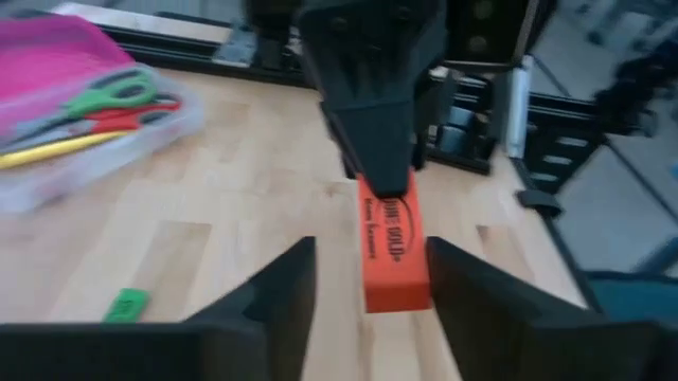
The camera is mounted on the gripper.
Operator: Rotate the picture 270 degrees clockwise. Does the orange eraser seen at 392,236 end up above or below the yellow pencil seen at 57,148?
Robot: above
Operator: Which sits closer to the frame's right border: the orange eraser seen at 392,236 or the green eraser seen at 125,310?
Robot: the orange eraser
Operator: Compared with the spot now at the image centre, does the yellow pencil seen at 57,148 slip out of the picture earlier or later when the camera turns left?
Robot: later
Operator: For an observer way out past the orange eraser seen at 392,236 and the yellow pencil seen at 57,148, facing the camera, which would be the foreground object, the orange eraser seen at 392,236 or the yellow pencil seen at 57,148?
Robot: the yellow pencil
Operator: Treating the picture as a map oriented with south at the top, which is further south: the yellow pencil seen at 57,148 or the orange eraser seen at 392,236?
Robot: the yellow pencil
